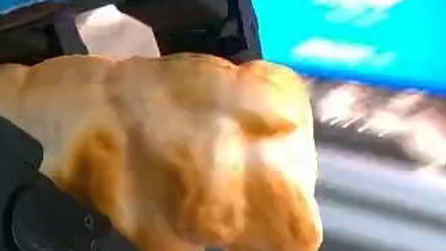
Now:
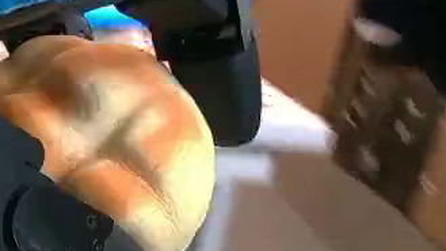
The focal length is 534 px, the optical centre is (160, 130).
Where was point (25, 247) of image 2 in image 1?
on the gripper
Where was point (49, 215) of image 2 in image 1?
on the gripper
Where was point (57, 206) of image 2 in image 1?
on the gripper
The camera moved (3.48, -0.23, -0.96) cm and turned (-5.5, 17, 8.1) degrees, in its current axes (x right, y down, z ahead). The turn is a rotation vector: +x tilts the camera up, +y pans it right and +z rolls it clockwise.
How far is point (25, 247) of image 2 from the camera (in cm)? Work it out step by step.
Same point in image 1: it moves with the camera, so can't triangulate
Estimated depth: about 9.9 cm
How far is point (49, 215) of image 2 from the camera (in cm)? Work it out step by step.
Same point in image 1: it moves with the camera, so can't triangulate
Estimated depth: about 10.3 cm
